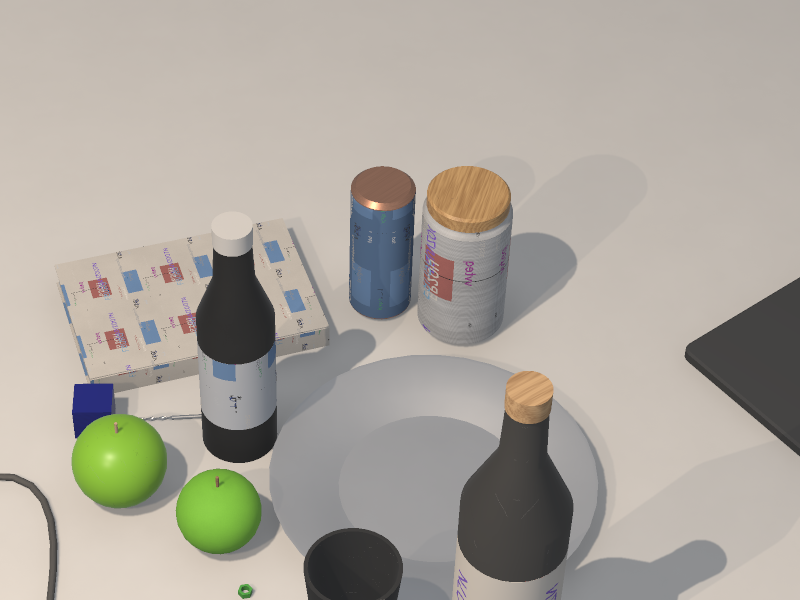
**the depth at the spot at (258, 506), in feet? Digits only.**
5.1

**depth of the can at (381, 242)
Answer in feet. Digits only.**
5.5

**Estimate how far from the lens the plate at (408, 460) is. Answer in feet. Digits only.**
5.4

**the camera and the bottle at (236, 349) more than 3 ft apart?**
Yep.

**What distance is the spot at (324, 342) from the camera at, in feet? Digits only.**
5.7

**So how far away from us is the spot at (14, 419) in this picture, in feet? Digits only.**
5.4

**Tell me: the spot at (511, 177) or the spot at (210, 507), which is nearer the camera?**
spot at (210, 507)

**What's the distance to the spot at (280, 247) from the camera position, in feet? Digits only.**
5.8

